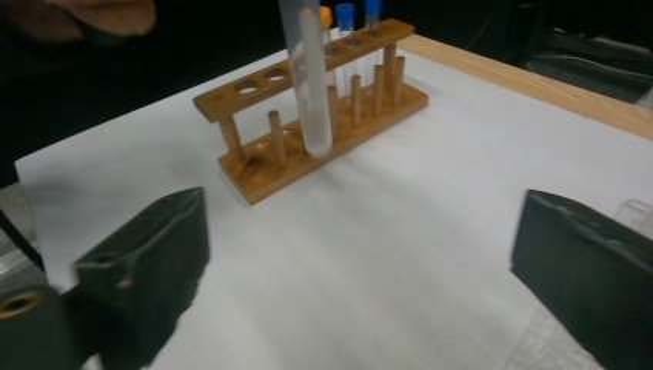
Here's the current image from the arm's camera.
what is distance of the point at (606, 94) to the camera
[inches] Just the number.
55.6
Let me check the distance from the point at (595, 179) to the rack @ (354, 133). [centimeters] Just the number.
22.4
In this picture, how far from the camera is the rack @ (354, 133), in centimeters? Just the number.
34.7
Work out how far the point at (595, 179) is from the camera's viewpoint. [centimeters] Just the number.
30.0
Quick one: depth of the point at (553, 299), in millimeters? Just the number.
76
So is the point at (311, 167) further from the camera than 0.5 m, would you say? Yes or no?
no
